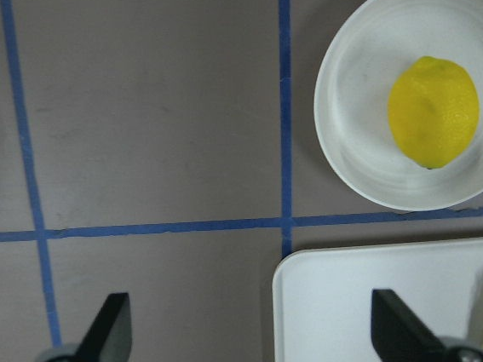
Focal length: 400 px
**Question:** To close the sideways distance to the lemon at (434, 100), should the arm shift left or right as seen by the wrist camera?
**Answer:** right

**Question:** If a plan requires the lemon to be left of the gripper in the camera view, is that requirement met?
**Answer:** no

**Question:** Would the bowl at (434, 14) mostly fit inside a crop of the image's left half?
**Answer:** no

